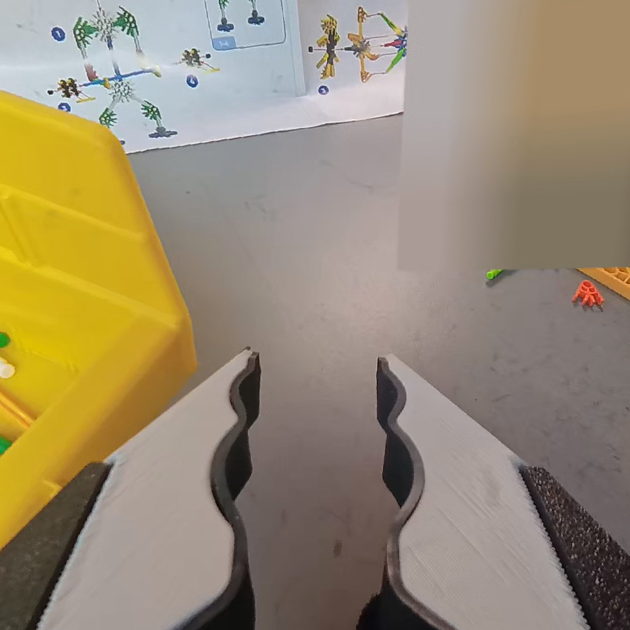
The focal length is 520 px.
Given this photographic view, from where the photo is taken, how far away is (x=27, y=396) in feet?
0.65

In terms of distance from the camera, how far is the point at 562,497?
83 millimetres

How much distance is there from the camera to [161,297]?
0.527 ft

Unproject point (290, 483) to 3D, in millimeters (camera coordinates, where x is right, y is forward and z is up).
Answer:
(-9, 180, -63)

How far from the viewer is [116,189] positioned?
5.62 inches

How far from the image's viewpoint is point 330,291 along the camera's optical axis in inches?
9.91

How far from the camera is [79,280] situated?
0.17 m

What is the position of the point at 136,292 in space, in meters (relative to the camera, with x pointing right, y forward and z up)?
(-0.055, 0.164, 0.004)

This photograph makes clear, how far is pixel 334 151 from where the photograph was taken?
33.7 cm

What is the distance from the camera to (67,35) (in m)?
0.33

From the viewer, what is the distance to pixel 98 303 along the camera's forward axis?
0.565ft

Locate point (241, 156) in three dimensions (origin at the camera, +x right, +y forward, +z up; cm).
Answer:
(-4.3, 32.9, 8.6)

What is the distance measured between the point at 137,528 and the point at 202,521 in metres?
0.01
